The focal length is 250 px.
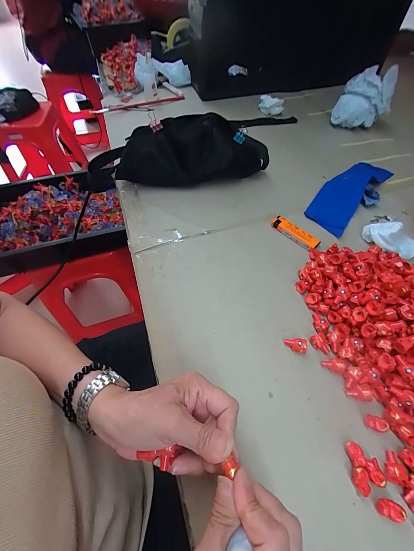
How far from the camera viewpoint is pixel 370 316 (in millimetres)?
301

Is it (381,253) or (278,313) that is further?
(381,253)

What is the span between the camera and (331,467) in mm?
241

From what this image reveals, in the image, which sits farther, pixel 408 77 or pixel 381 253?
pixel 408 77

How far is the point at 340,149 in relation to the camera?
59.4 centimetres

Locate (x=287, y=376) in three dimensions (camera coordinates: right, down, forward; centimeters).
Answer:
(9.3, 11.7, 29.0)

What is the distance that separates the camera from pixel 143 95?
2.300 feet

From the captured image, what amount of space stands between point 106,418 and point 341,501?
22.6 cm

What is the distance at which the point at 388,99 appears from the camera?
0.561 metres

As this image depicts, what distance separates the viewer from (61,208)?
2.282 ft

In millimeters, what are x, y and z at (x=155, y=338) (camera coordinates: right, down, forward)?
(-68, 83, 325)

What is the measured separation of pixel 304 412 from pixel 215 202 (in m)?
0.359

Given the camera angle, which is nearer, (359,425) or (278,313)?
(359,425)

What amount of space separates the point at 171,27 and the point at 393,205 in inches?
31.62

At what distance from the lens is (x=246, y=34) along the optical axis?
695mm

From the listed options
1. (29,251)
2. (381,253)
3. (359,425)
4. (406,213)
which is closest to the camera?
(359,425)

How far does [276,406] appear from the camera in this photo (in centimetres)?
27.3

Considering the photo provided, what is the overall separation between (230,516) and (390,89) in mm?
792

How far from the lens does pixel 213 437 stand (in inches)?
7.86

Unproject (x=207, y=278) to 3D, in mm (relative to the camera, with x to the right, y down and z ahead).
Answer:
(0, 4, 366)

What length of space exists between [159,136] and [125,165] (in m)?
0.080

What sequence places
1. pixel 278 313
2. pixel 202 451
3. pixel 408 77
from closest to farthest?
pixel 202 451, pixel 278 313, pixel 408 77

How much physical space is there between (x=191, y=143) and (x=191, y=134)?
0.015 meters
